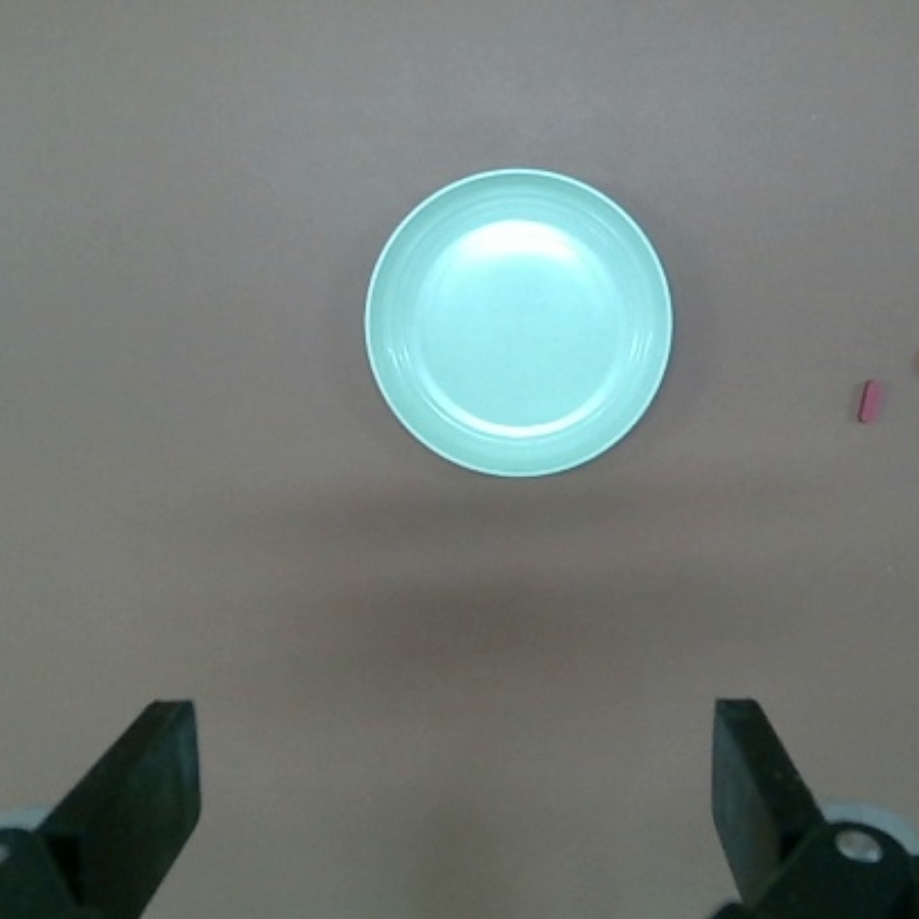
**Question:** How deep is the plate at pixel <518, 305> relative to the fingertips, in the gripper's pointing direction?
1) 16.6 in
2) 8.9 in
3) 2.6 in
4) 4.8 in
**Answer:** 1)

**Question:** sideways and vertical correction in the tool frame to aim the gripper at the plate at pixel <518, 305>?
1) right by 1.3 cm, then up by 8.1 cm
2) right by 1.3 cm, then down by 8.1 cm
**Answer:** 1)

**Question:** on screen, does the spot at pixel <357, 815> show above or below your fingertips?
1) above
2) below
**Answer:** 2)

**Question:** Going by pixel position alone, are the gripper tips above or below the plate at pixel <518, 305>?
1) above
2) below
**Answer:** 2)

